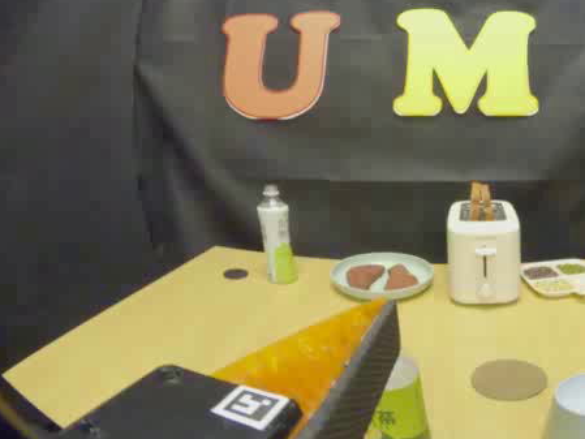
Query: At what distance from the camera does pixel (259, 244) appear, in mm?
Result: about 1112mm
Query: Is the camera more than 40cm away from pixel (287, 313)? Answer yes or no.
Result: yes
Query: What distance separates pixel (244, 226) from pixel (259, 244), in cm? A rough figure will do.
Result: about 7cm
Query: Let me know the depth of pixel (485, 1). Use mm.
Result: about 818mm
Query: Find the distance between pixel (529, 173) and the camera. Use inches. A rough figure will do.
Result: about 34in
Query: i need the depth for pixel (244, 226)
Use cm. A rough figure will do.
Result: about 111cm
